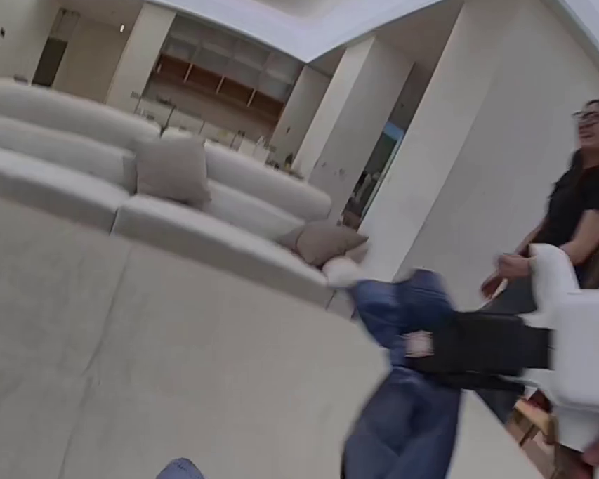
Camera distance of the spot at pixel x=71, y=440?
Approximately 29.4 centimeters
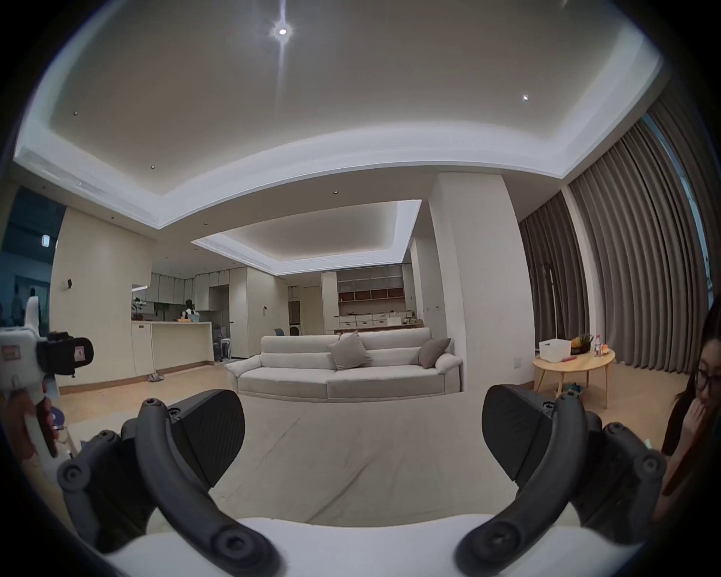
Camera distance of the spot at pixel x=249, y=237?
Approximately 386.8 centimeters
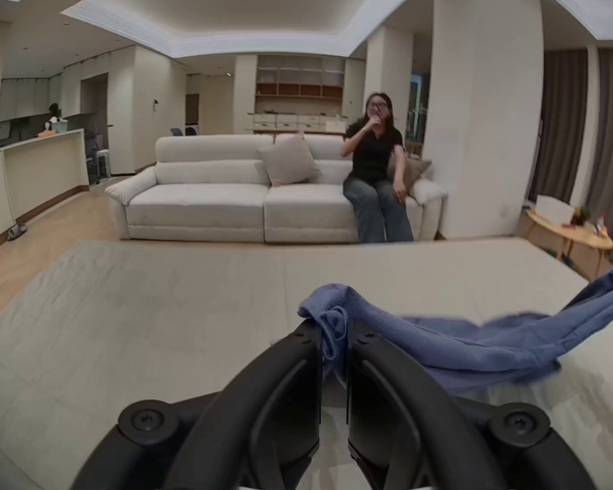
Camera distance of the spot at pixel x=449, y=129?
Approximately 152.6 centimeters
